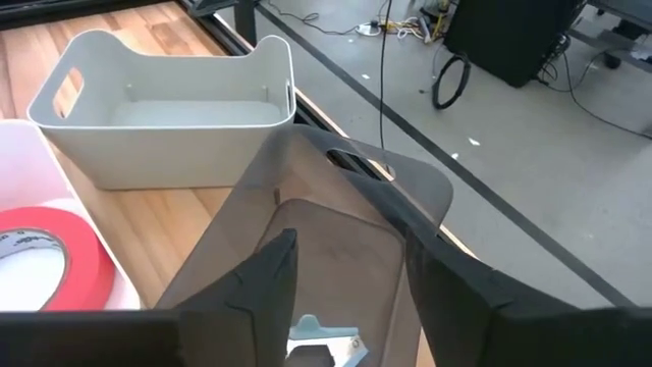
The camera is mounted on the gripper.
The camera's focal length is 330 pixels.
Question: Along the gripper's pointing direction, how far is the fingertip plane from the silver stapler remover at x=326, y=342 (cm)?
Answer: 8.1 cm

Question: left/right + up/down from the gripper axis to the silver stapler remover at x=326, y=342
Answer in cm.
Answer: left by 0.9 cm; down by 12.7 cm

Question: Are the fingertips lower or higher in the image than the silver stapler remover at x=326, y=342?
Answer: higher

